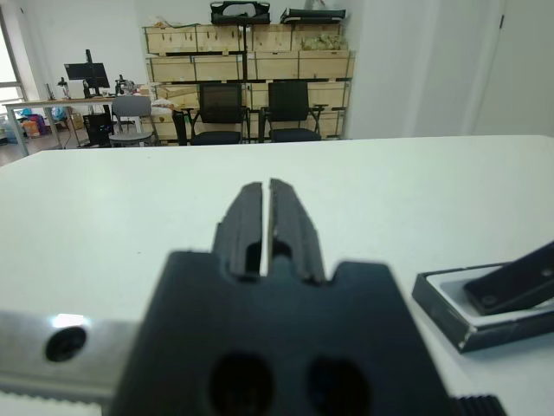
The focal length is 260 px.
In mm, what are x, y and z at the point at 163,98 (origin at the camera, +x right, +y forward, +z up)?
(-1067, 2695, 1177)

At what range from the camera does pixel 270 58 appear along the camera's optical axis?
103.64 inches

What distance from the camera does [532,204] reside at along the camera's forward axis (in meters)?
0.331

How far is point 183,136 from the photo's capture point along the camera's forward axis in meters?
2.429

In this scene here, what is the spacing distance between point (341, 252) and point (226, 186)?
234 millimetres

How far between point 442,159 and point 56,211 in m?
0.698

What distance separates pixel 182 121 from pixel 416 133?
220.9 cm

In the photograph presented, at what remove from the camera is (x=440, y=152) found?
23.04 inches

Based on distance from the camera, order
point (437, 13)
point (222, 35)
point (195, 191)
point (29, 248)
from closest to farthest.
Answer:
point (29, 248) → point (195, 191) → point (437, 13) → point (222, 35)

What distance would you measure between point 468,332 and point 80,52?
4.488m

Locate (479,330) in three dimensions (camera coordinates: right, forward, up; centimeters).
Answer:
(12.3, 14.2, -6.9)

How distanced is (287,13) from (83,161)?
2.756 m

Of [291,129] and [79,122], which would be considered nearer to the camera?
[291,129]

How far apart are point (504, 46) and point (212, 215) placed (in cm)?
262.6

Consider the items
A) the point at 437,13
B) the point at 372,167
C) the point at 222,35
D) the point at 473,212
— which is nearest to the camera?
the point at 473,212

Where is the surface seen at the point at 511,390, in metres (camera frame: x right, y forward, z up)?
(0.133, 0.129, -0.097)

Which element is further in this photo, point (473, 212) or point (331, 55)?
point (331, 55)

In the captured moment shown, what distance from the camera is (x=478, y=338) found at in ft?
0.474

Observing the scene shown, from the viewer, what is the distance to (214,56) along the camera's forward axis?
2613 mm

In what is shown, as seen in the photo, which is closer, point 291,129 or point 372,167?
point 372,167

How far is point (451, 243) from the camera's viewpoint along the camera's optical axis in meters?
0.256

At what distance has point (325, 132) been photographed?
9.425ft

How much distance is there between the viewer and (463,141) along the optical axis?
0.678 metres
